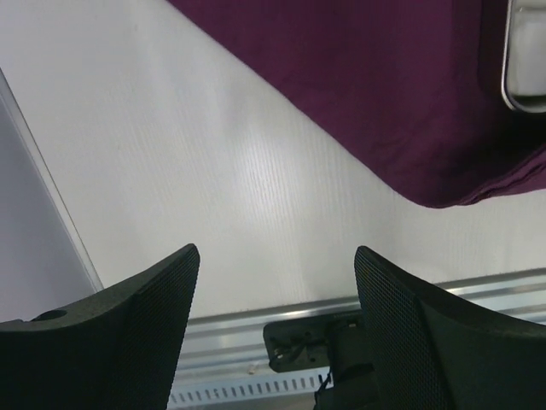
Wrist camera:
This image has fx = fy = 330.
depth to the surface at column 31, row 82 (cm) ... 27
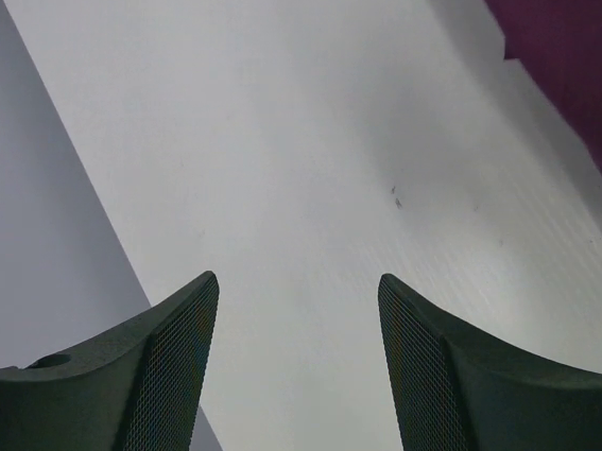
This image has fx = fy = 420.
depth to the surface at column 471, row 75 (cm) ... 21
